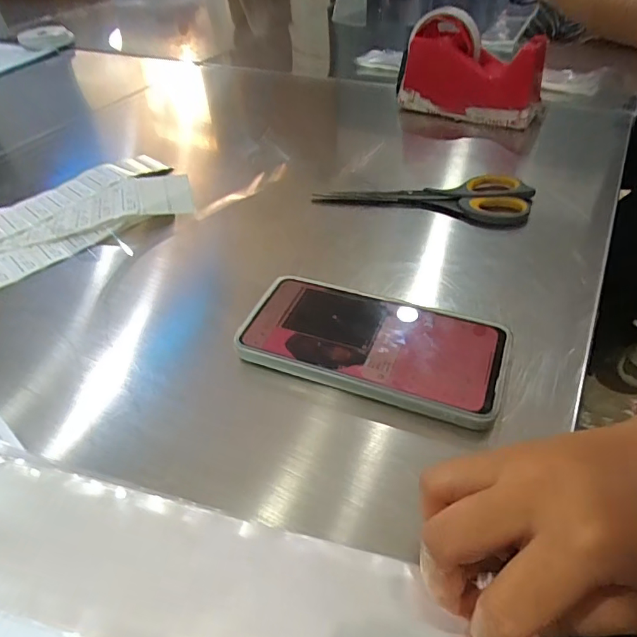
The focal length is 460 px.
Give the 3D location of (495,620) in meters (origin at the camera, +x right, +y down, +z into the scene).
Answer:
(0.059, 0.101, 0.155)

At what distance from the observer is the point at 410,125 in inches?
24.59

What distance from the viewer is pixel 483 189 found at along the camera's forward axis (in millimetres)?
440

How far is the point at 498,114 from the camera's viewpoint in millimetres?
557

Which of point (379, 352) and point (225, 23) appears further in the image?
point (225, 23)

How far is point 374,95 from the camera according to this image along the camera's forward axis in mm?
711

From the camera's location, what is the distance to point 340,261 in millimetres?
519

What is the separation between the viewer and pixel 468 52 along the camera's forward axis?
0.533 meters

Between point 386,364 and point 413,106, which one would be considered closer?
point 386,364

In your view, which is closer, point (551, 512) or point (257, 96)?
point (551, 512)

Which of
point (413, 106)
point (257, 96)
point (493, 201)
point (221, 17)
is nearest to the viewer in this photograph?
point (493, 201)

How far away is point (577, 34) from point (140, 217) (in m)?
1.088

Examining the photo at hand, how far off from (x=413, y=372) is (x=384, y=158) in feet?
0.993

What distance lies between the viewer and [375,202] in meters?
0.446

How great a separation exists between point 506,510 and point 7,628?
21.8 centimetres

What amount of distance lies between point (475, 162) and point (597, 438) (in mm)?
391

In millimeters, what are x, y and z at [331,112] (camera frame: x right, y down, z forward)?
(22, -354, 796)

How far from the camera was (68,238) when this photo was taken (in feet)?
1.394

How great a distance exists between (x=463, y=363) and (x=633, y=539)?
5.54 inches

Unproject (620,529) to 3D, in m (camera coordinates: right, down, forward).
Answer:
(0.099, 0.069, 0.151)

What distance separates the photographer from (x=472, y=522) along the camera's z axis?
0.559 feet

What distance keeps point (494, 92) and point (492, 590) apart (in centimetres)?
56.8

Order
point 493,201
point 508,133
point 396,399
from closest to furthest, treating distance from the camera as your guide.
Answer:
point 396,399 < point 493,201 < point 508,133
